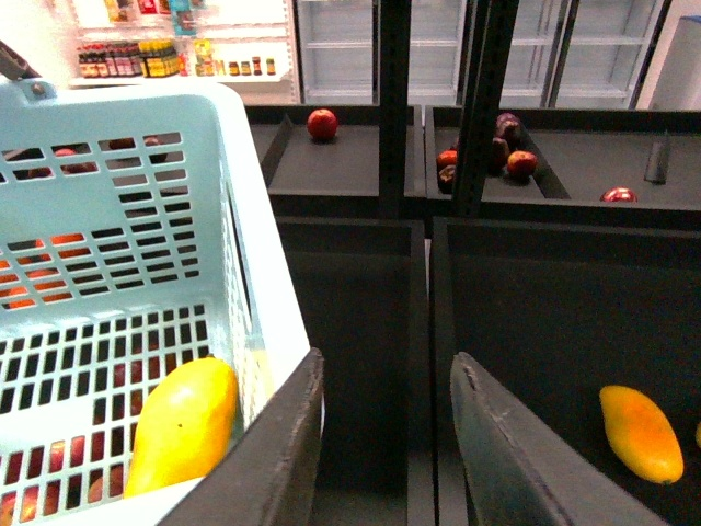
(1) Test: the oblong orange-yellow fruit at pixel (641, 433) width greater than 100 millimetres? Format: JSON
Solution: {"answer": false}
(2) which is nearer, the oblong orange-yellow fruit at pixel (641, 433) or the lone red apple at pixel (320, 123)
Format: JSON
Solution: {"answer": "oblong orange-yellow fruit"}
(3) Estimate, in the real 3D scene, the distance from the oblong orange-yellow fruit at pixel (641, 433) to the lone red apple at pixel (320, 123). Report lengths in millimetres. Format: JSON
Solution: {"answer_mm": 1232}
